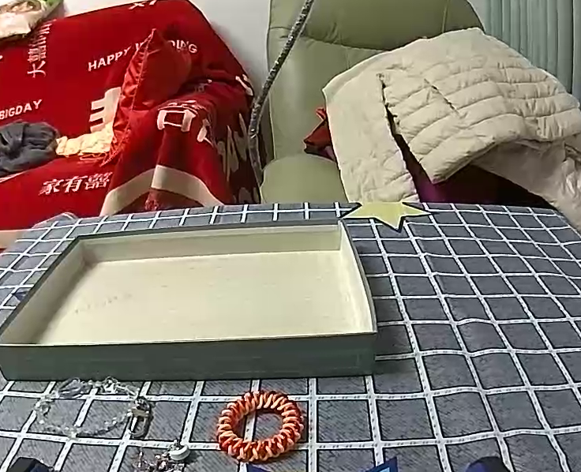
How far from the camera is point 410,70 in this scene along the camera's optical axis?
89.1 cm

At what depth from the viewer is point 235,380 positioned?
32.6cm

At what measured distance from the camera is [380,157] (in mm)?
858

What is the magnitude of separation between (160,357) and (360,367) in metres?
0.138

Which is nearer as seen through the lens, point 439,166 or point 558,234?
point 558,234

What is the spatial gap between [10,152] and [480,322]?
4.914 feet

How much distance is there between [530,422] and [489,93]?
67.4cm

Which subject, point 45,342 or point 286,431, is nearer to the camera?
point 286,431

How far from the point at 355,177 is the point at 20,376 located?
26.44 inches

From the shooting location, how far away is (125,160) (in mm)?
1086

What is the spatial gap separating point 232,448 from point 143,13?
5.729 ft

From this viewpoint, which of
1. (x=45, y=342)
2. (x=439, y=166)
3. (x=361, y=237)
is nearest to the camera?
(x=45, y=342)

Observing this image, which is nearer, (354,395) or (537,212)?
(354,395)

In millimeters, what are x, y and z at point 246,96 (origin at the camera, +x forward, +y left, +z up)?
(1707, 150, 508)

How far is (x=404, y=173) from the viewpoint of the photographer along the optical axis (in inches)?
32.08

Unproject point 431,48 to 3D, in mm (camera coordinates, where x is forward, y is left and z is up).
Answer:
(940, -295, 401)

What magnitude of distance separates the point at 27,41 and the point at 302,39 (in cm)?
108.1

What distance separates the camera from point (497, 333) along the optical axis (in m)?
0.366

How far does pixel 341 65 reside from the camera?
1.384 metres

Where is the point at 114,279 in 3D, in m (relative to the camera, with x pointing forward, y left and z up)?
(0.469, 0.177, -0.041)

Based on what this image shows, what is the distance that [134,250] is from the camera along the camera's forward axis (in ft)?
1.667

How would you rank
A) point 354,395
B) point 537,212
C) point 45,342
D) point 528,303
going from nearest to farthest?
point 354,395 → point 45,342 → point 528,303 → point 537,212

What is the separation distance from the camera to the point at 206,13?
5.875 ft
